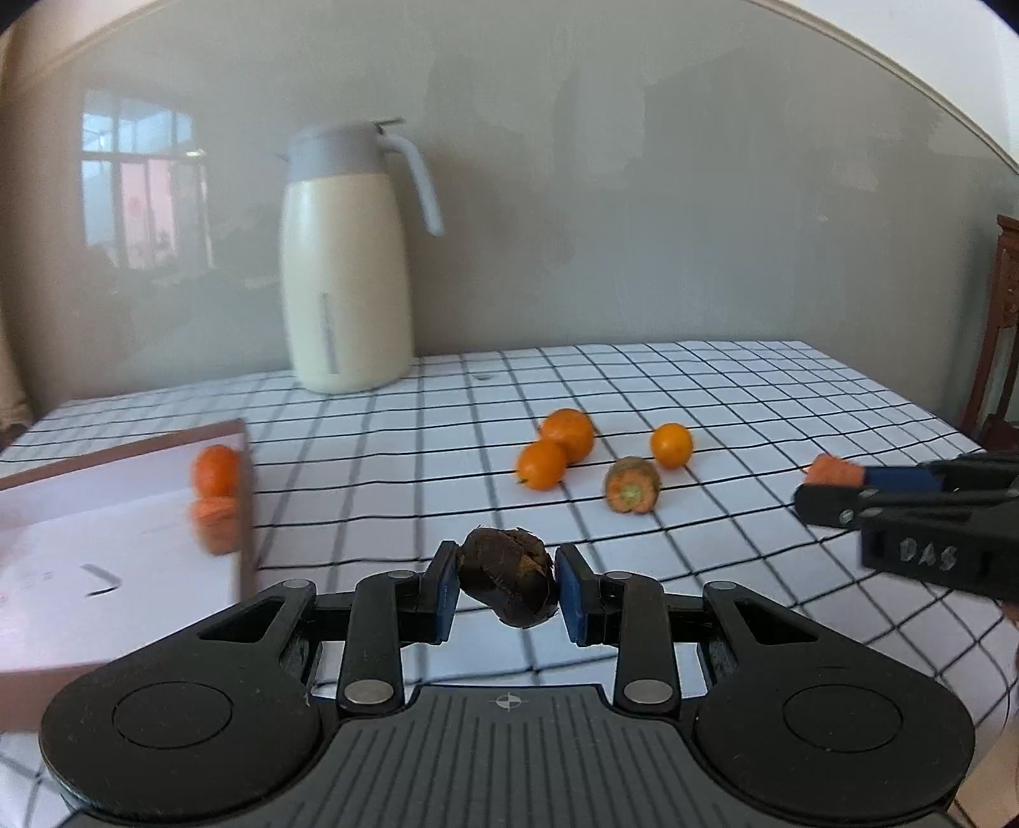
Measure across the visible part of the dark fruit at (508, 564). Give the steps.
Real span ≈ 3.0 cm
Edges: (508, 530), (508, 625)
Span in pixels = 625 - 530 = 95 px
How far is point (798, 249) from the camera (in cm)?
58.6
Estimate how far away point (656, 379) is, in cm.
48.5
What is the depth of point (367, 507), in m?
0.296
